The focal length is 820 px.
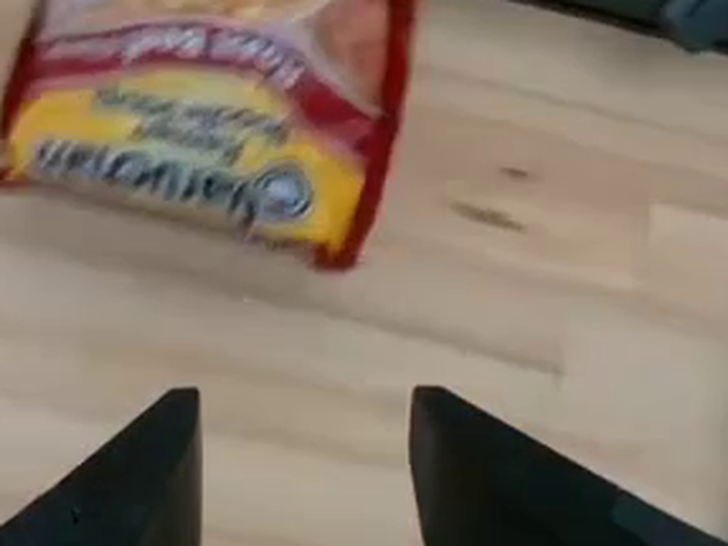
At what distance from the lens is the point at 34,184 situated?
292mm

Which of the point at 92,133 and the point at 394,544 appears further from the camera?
the point at 394,544

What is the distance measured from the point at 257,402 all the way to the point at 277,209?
0.08m

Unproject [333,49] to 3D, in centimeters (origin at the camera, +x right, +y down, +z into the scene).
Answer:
(-1.2, -7.8, 28.8)

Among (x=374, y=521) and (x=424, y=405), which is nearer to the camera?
(x=424, y=405)

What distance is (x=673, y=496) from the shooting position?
346mm

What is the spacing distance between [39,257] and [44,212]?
17mm

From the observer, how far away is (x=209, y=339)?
0.31 metres

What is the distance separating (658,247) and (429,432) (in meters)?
0.27

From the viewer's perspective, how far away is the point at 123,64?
27.1 cm

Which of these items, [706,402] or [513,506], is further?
[706,402]

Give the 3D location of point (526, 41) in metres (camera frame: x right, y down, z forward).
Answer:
(0.062, -0.091, 0.338)

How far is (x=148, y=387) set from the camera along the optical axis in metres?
0.30

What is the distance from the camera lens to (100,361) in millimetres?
297

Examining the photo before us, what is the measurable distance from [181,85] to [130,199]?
4.3cm

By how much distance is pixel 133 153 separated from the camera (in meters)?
0.27

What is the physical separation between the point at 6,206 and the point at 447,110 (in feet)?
0.57

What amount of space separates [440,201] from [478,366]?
0.07 metres

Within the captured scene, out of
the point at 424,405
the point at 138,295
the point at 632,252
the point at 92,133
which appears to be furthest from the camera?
the point at 632,252

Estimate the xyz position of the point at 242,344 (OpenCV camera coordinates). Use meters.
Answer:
(-0.047, 0.027, 0.309)

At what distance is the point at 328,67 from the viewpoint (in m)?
0.29

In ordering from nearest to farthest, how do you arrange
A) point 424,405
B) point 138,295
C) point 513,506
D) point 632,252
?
point 513,506
point 424,405
point 138,295
point 632,252

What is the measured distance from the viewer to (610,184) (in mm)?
344
